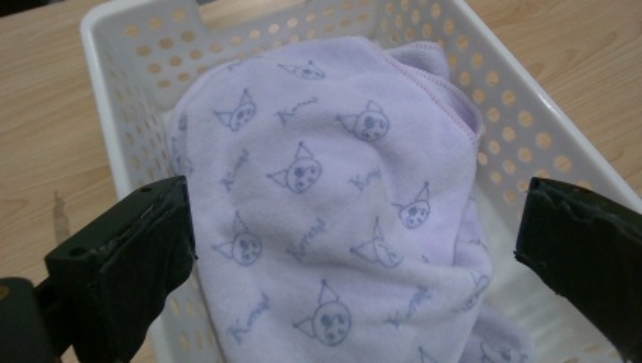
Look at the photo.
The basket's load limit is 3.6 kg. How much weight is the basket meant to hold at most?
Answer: 3.6 kg
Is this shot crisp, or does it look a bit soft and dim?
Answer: It looks a bit soft and dim, though the main shapes are still clear.
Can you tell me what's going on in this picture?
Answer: A pale purple cloth printed with cartoon faces lies in a white basket with holes on a wood-grain surface, with two dark gripper fingers at the sides.
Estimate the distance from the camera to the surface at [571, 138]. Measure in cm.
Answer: approx. 16.1cm
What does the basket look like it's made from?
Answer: It seems to be made of plastic.
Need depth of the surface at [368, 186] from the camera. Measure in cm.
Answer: approx. 17.3cm
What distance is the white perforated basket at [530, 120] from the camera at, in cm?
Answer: approx. 17.8cm
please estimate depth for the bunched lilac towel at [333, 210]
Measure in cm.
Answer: approx. 16.3cm
